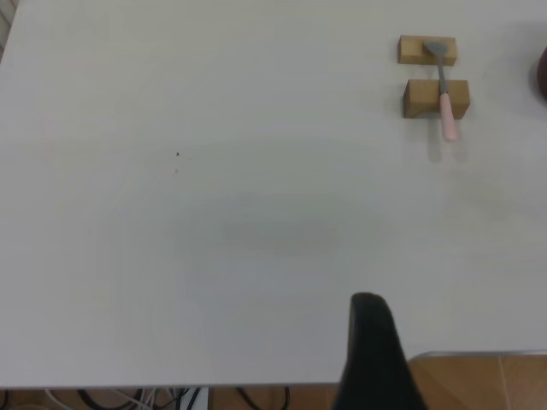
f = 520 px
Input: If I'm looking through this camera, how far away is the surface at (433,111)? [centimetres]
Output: 56.2
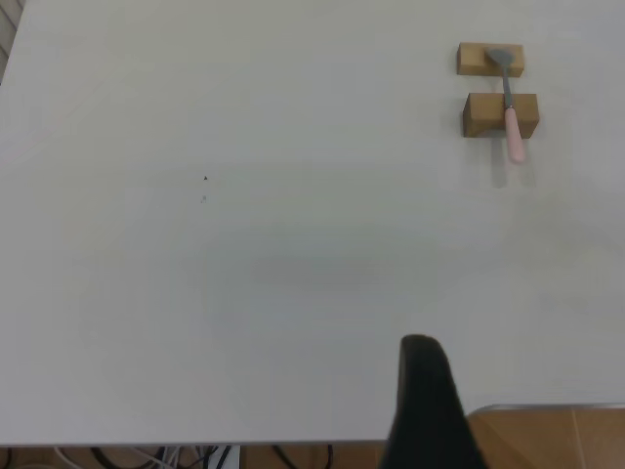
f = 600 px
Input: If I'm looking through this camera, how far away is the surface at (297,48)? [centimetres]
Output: 62.8
